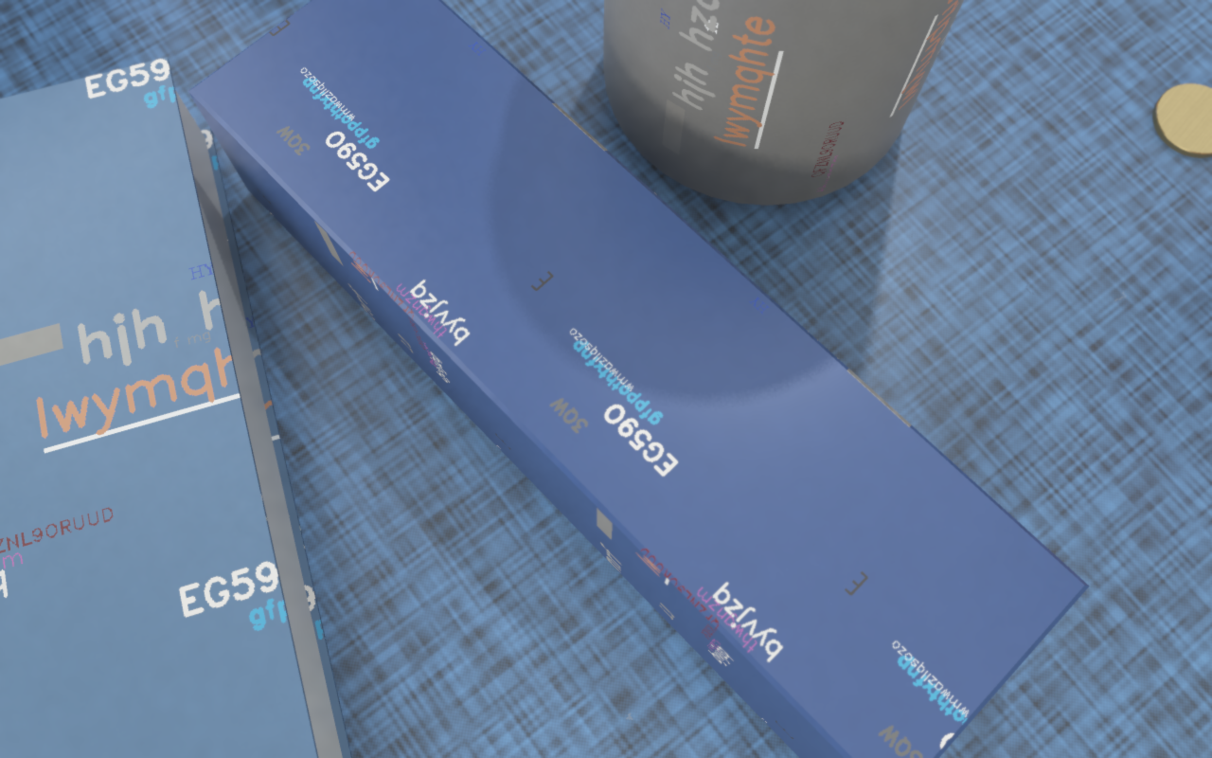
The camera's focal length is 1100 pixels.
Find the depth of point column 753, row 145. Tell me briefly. Its depth is about 21.0 cm.
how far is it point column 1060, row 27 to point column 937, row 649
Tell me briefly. Best guess: 15.9 cm.
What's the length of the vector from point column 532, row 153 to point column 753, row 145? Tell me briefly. About 4.3 cm apart.
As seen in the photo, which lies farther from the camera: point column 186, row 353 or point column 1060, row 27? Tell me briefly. Looks like point column 1060, row 27.
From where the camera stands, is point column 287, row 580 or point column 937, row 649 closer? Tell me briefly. Going with point column 937, row 649.
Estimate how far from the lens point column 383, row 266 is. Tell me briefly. 19.1 cm from the camera.
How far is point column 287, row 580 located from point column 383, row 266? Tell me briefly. Estimated: 5.9 cm.
